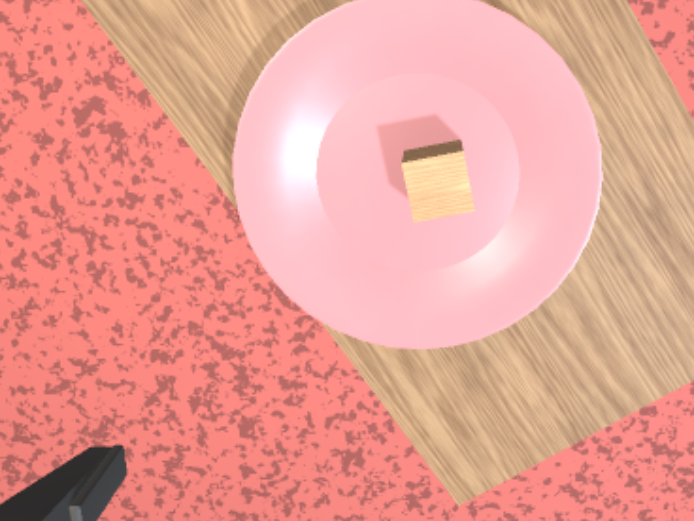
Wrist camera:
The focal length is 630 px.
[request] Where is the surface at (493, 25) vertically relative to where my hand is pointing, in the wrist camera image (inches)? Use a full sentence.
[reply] Viewed through the wrist-mounted camera, the surface at (493, 25) is displaced vertically from the gripper's boresight by 2.6 in up.
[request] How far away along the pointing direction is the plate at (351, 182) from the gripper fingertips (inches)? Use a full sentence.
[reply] To be level with the plate, the gripper must still advance 11.9 in.
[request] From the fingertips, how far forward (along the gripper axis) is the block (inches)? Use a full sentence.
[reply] The block lies ahead of the gripper tips, along the gripper axis, by 10.4 in.
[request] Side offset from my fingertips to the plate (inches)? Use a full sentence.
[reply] Compared with the fingertips, the plate sits off to the side by 2.0 in left.
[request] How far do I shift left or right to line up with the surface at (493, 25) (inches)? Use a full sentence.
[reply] Compared with the fingertips, the surface at (493, 25) sits off to the side by 1.4 in right.
